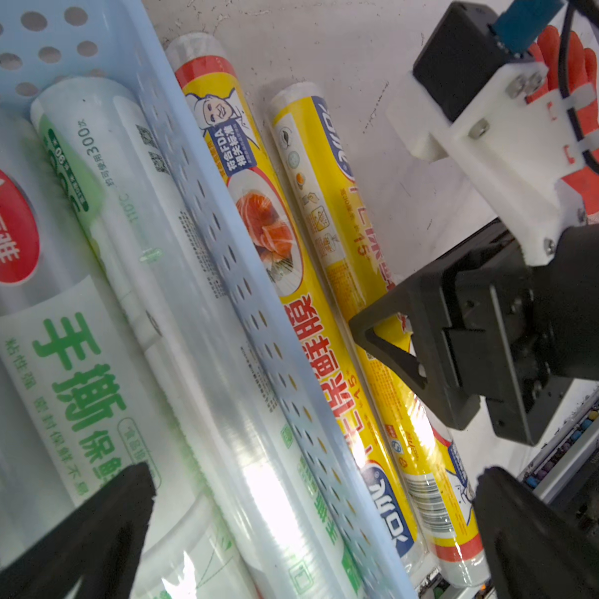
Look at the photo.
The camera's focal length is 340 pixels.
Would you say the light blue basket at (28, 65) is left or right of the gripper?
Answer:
left
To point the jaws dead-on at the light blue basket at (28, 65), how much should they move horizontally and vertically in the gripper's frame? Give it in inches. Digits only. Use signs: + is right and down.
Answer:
(-4.9, -4.1)
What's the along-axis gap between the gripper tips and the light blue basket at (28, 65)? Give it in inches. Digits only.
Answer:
4.2
